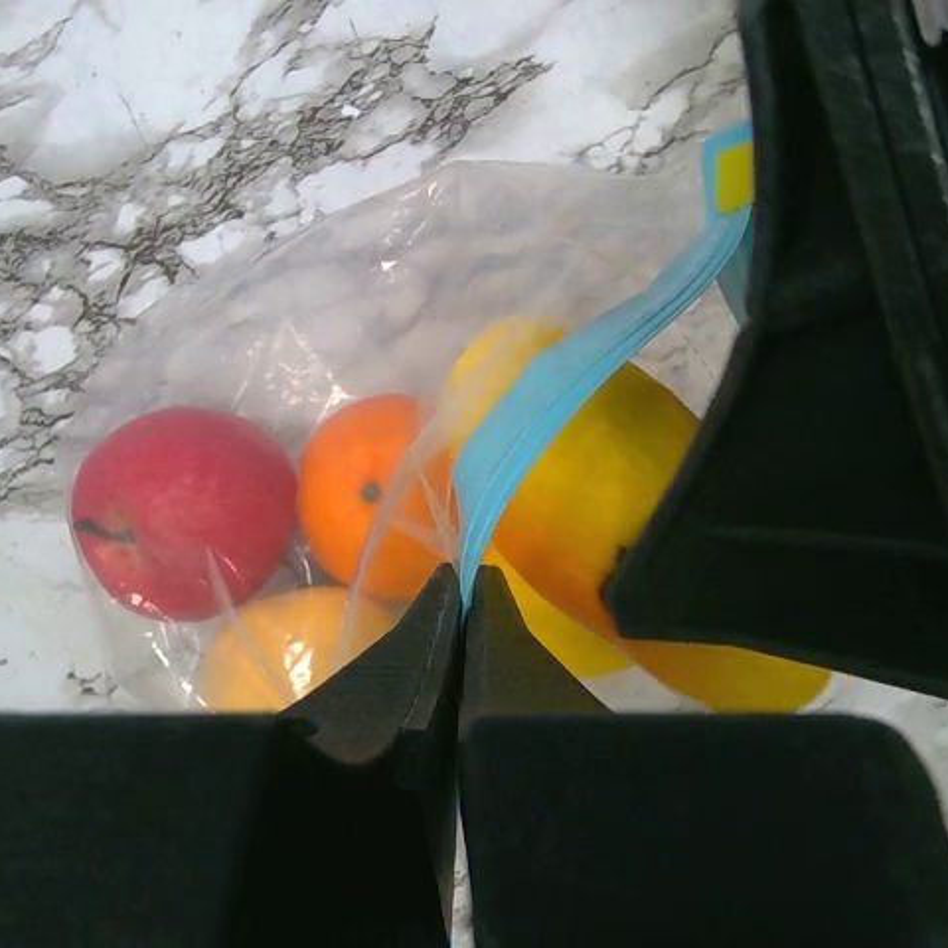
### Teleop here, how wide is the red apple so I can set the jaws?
approx. 0.077m

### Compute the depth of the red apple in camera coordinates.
approx. 0.264m

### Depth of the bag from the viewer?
approx. 0.275m

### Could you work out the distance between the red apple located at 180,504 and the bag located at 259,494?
approx. 0.026m

